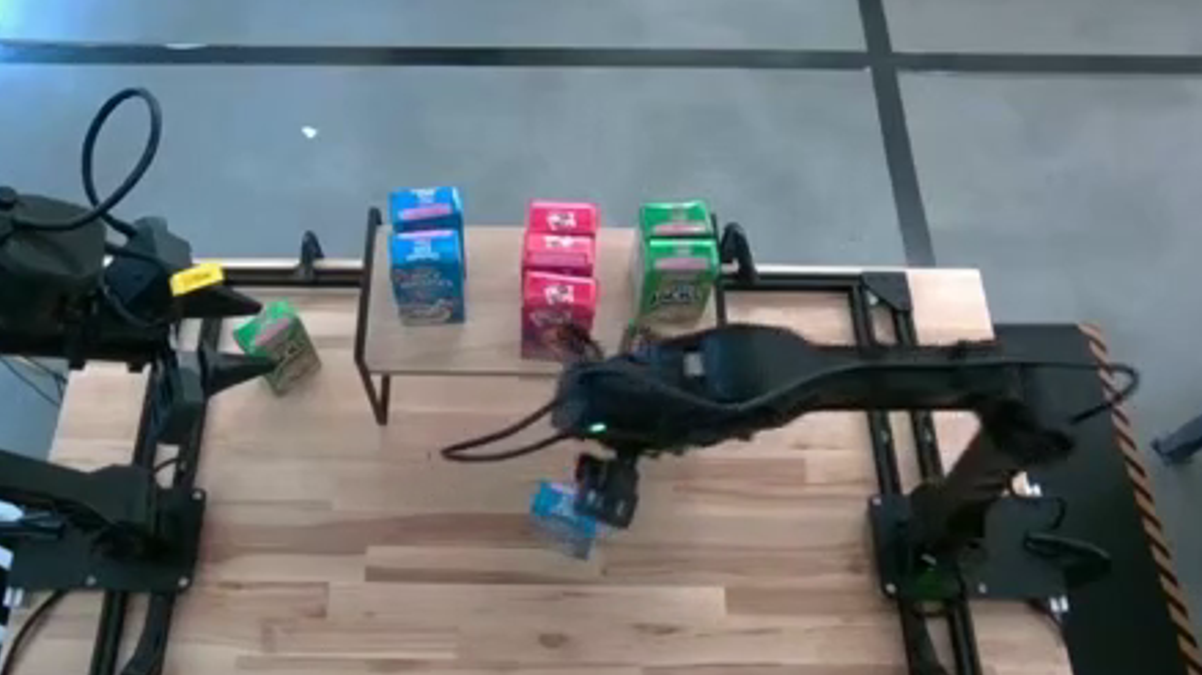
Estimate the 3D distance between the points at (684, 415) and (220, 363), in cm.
34.5
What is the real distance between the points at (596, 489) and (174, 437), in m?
0.344
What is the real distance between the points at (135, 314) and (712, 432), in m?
0.411
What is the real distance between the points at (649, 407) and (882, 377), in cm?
16.7
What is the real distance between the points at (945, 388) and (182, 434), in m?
0.544
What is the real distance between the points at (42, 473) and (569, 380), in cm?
53.5
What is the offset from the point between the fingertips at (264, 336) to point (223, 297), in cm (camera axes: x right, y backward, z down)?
-2.9, 1.3, -3.0
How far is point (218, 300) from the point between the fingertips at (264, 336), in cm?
4.5
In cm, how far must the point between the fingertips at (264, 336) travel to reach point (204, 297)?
5.5
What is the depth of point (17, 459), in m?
0.827
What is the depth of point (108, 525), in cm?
88.8
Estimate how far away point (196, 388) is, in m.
0.606
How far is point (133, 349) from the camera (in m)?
0.626
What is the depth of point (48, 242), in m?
0.521
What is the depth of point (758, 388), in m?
0.612
